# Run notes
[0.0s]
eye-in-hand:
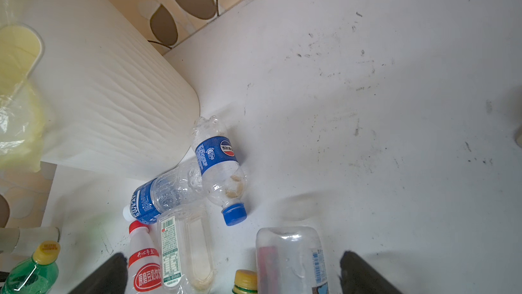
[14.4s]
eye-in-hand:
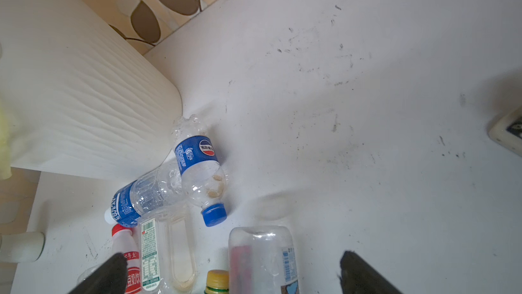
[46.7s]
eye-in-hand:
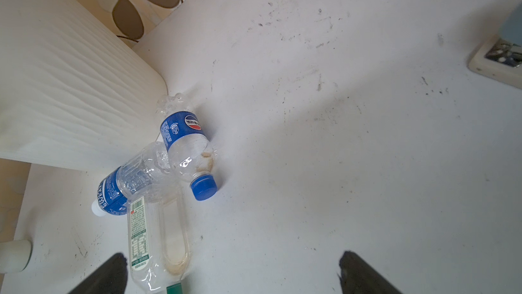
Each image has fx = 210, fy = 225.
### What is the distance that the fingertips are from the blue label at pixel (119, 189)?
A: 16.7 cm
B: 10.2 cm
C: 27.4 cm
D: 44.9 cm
C: 27.4 cm

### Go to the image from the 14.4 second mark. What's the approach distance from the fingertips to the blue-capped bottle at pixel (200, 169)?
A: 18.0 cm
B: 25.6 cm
A: 18.0 cm

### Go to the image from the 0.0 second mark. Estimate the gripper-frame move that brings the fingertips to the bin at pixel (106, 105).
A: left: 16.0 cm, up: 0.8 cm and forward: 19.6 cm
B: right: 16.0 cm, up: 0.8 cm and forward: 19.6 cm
A: left: 16.0 cm, up: 0.8 cm and forward: 19.6 cm

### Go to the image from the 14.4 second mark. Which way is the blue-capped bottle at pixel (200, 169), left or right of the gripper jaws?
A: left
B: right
A: left

